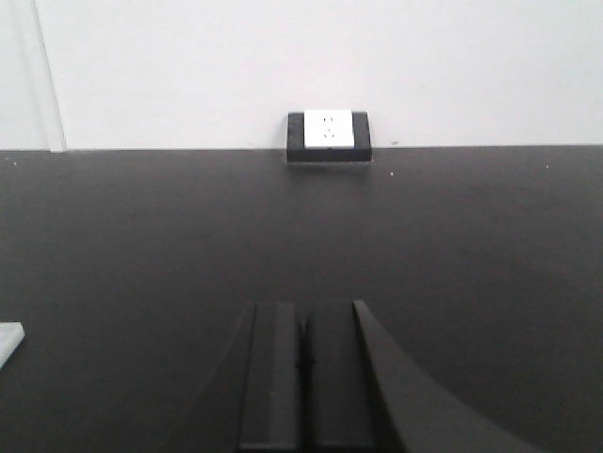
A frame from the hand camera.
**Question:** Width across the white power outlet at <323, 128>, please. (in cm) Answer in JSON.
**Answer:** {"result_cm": 8.3}

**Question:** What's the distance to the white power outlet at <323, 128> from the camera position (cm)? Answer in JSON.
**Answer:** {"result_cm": 81.0}

